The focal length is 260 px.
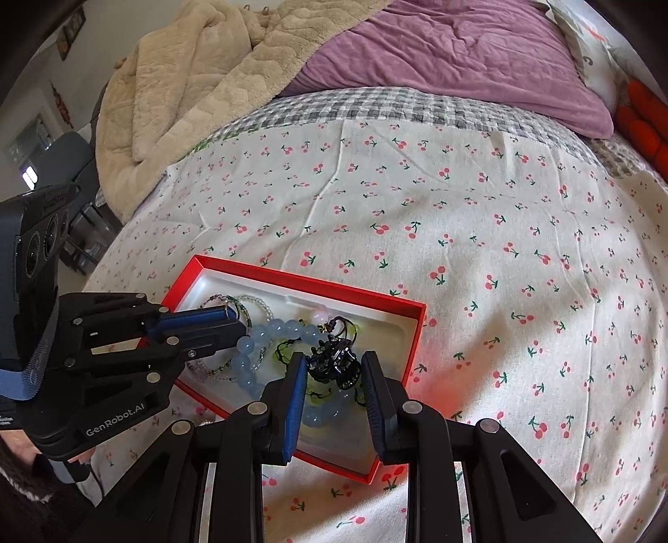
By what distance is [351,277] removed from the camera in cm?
21.3

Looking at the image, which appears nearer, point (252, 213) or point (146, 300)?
point (146, 300)

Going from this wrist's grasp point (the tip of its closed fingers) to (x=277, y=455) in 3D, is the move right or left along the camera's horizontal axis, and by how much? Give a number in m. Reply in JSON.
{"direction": "left", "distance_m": 0.018}

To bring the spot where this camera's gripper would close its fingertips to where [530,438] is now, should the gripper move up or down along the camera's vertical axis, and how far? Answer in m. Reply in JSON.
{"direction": "down", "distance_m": 0.060}

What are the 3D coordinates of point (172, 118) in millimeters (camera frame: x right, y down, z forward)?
(-452, -489, 485)

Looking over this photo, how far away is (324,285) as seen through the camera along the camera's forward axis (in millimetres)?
148

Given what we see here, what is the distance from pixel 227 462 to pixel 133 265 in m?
0.385

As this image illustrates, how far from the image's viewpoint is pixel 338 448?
0.109 m

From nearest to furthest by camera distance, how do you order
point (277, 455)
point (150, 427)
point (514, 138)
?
point (277, 455) < point (150, 427) < point (514, 138)

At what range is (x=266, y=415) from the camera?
73 millimetres

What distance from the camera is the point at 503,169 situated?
0.748 ft

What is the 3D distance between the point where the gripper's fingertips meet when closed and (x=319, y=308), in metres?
0.040

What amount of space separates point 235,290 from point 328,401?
0.344ft

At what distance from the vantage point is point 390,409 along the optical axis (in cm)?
7.7

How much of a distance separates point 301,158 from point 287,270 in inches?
7.34

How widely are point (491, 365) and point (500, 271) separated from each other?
0.289 ft

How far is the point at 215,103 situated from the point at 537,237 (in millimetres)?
676

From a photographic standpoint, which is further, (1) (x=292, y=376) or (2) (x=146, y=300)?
(2) (x=146, y=300)

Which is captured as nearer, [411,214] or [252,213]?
[411,214]

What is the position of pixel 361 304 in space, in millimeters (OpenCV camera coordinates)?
(15, 6, 147)

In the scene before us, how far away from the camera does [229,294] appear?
0.179m

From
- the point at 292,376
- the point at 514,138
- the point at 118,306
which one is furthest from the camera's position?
the point at 514,138

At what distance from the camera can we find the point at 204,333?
130 millimetres

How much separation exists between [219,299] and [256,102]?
0.489 meters

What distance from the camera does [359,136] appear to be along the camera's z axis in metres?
0.284

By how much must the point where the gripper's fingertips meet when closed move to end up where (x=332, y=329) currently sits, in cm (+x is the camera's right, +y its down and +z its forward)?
(-0.2, -1.6, 1.9)

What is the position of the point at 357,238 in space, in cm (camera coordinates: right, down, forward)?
(2.0, -4.8, 21.8)
